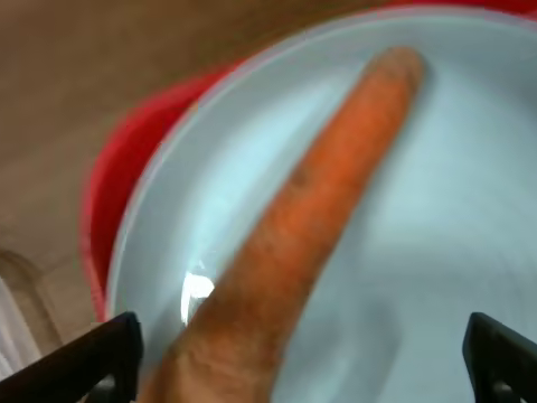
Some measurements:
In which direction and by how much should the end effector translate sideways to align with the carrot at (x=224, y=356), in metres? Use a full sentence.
The side offset from the fingertips to the carrot at (x=224, y=356) works out to 0.02 metres to the left.
